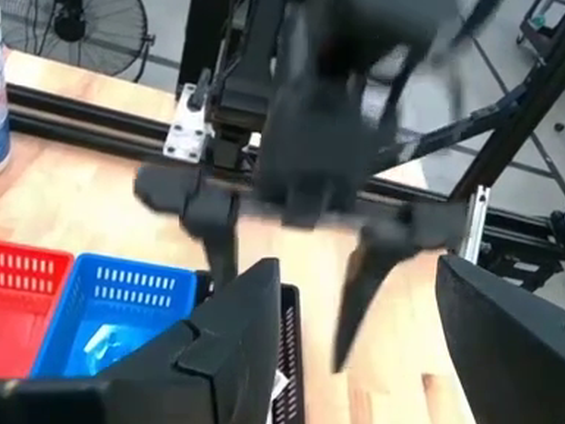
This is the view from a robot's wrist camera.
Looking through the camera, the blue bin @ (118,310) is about forty-eight centimetres away.
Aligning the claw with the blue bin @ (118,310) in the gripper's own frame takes twenty-one centimetres left and twenty-two centimetres down.
